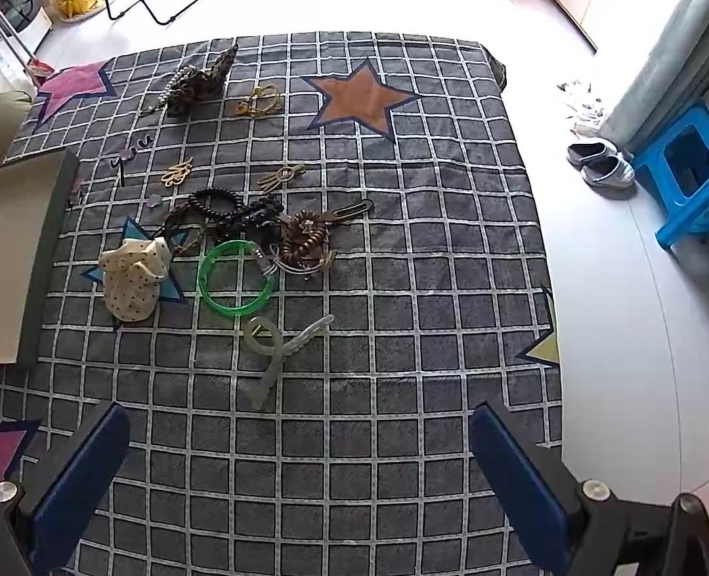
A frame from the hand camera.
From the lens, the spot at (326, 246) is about 0.411 m away.
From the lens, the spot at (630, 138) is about 1.134 m away.
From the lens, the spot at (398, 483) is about 0.336 m away.
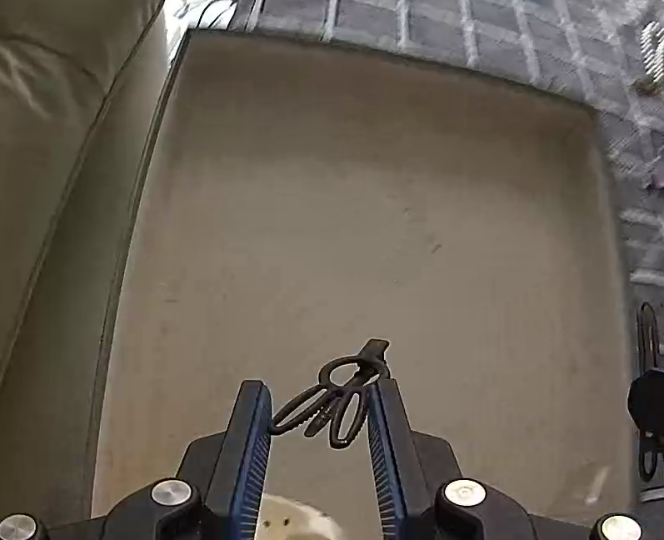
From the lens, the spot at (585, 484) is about 0.199 m away.
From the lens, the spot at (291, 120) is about 0.235 m away.
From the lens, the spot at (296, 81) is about 0.231 m away.
